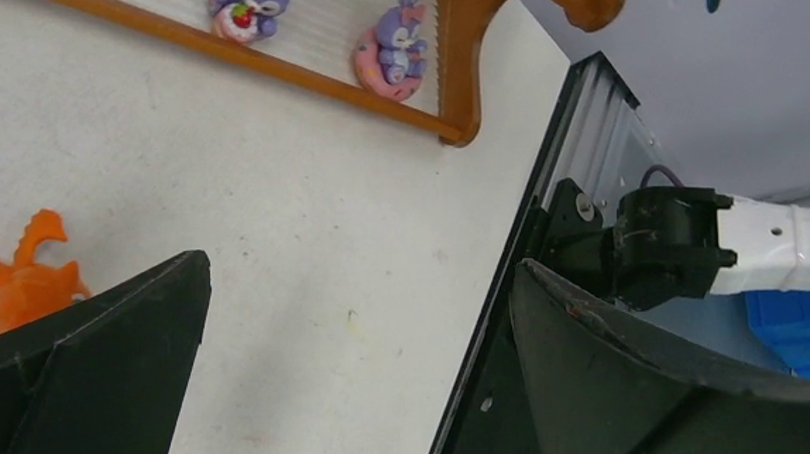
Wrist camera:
Query: Scanning the image column by column from right to left, which do you reach first, the purple toy at (243, 7) or the orange toy at (23, 291)?
A) the orange toy
B) the purple toy
Result: B
Query: If the orange toy at (23, 291) were moved halfway toward the purple toy at (243, 7), would it then be left of the purple toy at (243, 7) in the camera's view?
A) no
B) yes
Result: B
Query: Cutting away the image from the top down, is the orange toy at (23, 291) gone before the purple toy at (243, 7)?
A) no
B) yes
Result: A
